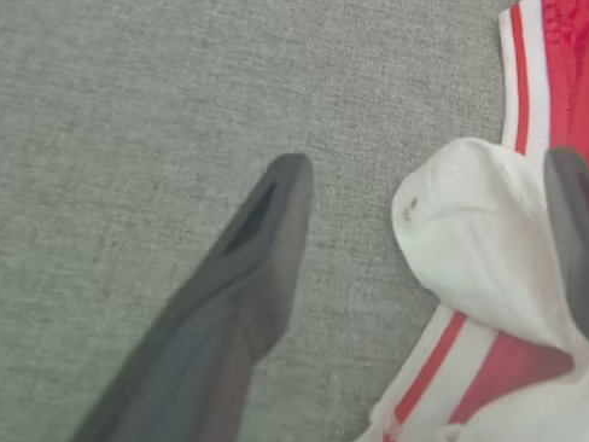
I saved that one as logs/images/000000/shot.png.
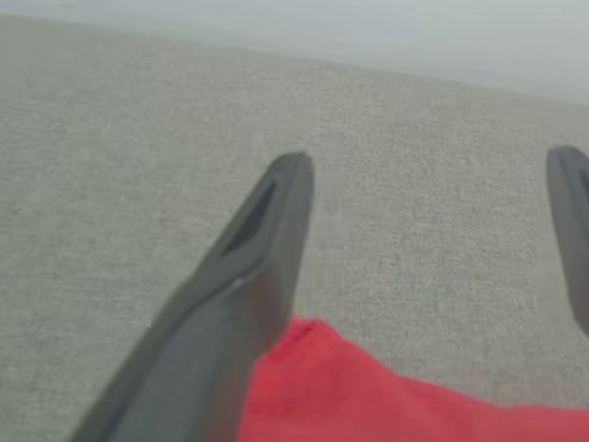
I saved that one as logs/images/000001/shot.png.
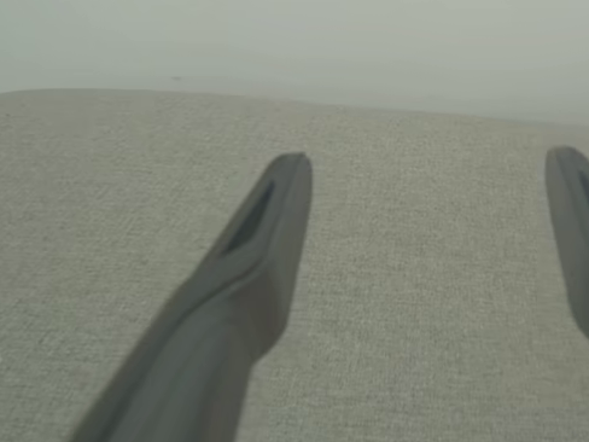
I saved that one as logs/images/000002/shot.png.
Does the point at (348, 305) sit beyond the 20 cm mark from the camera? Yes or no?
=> Yes.
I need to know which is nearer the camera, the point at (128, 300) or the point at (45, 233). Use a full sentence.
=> The point at (128, 300) and the point at (45, 233) differ in depth, and the closer of them is the point at (128, 300).
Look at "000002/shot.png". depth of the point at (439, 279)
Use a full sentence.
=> Along the camera's viewing axis, the point at (439, 279) is 29.8 cm out.
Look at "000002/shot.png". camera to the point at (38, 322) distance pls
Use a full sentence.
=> The distance between the camera and the point at (38, 322) comes out to 30.3 cm.
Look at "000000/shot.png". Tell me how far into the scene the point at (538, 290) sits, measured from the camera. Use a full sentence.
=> The camera depth at the point at (538, 290) is 13.8 cm.
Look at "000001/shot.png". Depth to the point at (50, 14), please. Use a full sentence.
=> The point at (50, 14) sits 63.9 cm from the camera.
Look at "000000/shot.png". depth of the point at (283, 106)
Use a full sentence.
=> In camera coordinates, the point at (283, 106) has a depth of 18.1 cm.
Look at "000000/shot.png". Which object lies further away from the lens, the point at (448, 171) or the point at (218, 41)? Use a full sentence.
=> Of the point at (448, 171) and the point at (218, 41), the camera is farther from the point at (218, 41).
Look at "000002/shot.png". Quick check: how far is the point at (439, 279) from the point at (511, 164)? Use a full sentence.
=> The point at (439, 279) and the point at (511, 164) sit about 13.2 cm from each other.
